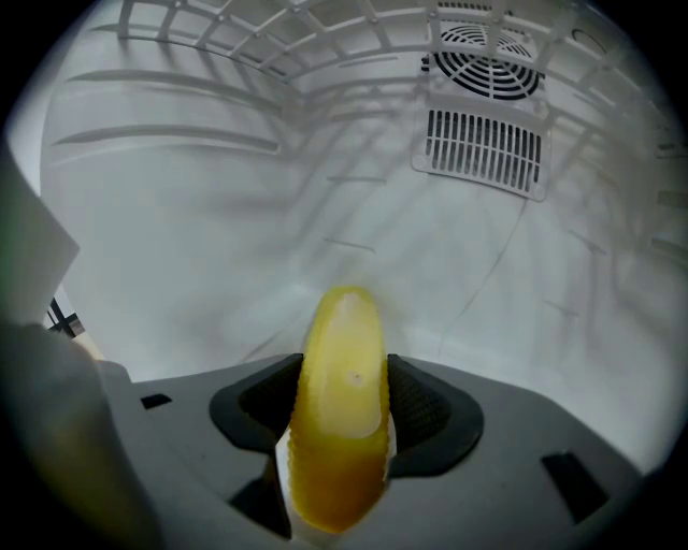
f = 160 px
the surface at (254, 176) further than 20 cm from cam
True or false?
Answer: False.
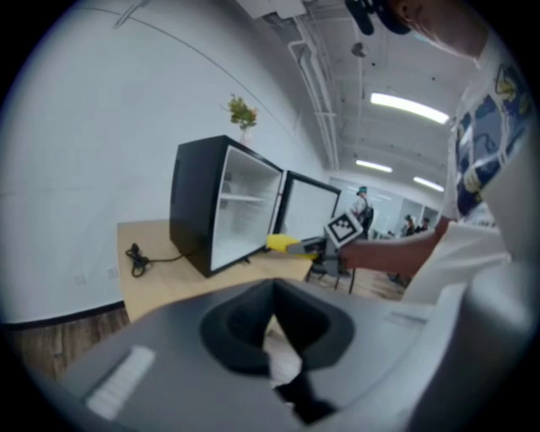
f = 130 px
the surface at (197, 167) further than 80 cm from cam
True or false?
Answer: False.
